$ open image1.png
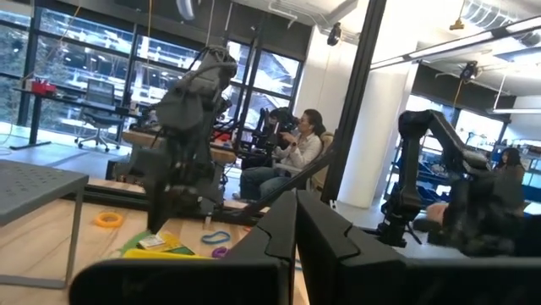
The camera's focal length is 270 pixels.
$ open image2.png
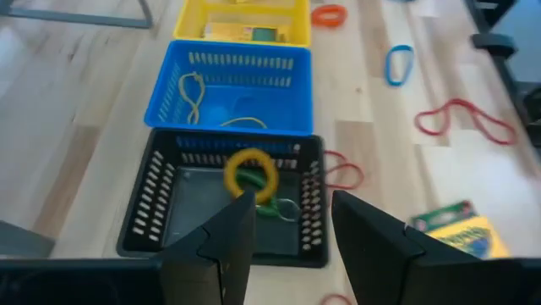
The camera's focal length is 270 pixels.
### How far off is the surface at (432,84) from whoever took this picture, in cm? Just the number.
36

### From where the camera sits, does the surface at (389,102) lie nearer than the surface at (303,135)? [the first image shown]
No.

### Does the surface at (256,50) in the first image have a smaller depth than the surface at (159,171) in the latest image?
No.

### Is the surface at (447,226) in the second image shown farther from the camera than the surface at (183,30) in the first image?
No.

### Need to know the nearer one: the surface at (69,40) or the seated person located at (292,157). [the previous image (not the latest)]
seated person located at (292,157)

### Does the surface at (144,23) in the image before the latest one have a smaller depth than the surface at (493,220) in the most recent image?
No.

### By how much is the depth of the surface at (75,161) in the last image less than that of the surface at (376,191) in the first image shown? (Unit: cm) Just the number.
400

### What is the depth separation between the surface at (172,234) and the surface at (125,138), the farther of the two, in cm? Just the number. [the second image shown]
5

